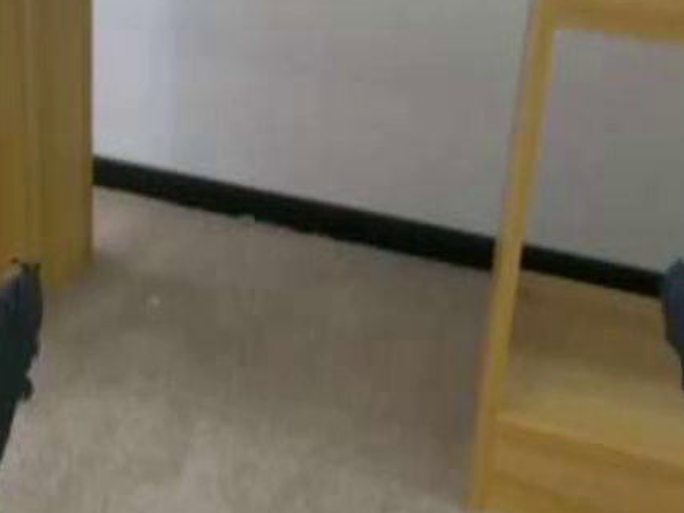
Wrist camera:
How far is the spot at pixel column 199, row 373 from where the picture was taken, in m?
0.993
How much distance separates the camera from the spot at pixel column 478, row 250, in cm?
138.4
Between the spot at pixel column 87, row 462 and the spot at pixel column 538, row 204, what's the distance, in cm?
84.5
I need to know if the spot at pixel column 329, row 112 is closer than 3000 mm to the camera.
yes
